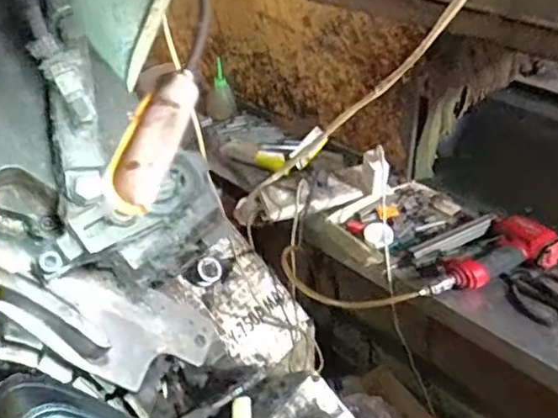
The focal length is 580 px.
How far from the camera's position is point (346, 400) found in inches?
45.45

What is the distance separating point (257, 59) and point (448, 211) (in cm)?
48.7

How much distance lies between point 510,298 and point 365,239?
0.230m

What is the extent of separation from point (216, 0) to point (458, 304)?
74.4cm

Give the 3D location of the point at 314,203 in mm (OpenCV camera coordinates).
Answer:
(62, -9, 1048)

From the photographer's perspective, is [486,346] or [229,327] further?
[229,327]

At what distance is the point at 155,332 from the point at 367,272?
0.528 m

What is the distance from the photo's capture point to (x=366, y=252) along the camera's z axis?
957 mm

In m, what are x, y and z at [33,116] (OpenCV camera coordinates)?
(-0.196, -0.074, 0.452)

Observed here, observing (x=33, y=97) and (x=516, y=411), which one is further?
(x=516, y=411)

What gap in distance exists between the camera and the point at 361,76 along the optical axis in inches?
40.63

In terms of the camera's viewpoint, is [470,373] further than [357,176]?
Yes

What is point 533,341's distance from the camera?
2.729 feet

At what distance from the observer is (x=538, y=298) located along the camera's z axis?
2.918 ft

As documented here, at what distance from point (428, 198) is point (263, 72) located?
1.384ft

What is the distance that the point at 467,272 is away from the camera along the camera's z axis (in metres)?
0.884

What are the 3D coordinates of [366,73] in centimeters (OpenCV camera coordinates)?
(14.9, -23.4, 102.1)

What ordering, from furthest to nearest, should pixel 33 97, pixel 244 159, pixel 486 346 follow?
pixel 244 159, pixel 486 346, pixel 33 97

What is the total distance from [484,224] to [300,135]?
16.81 inches

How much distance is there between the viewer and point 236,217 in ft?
3.564

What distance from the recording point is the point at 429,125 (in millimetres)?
1042

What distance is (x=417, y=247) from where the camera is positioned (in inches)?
38.32

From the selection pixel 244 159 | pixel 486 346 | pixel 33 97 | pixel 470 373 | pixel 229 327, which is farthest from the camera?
pixel 470 373
